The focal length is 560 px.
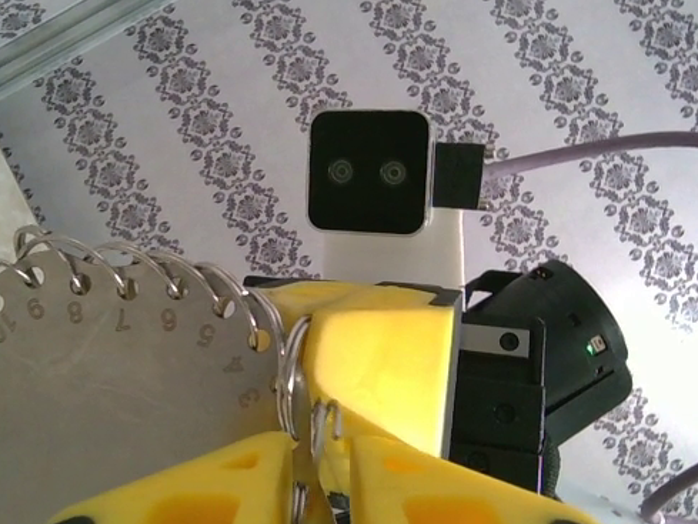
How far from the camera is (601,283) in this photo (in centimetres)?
67.8

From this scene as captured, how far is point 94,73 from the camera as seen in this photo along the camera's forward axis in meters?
0.682

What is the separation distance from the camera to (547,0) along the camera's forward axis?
684 millimetres

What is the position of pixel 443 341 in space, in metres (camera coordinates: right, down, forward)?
(0.019, 0.016, 0.117)

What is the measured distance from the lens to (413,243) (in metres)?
0.196

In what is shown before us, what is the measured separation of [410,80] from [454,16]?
95 mm

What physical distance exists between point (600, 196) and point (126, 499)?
0.700 metres

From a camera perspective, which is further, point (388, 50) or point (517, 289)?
point (388, 50)

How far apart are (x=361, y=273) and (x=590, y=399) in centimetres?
12.9

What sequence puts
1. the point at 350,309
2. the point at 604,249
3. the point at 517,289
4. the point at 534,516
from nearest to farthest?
the point at 534,516 → the point at 350,309 → the point at 517,289 → the point at 604,249

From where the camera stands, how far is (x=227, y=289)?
4.68 inches

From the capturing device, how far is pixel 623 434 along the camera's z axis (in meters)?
0.676

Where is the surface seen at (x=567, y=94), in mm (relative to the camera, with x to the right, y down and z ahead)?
(260, -200, 682)

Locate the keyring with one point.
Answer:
(124, 287)

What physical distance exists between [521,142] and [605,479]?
410mm

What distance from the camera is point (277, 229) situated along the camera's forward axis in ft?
2.228

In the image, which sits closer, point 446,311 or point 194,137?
point 446,311

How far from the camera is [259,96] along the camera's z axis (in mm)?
683
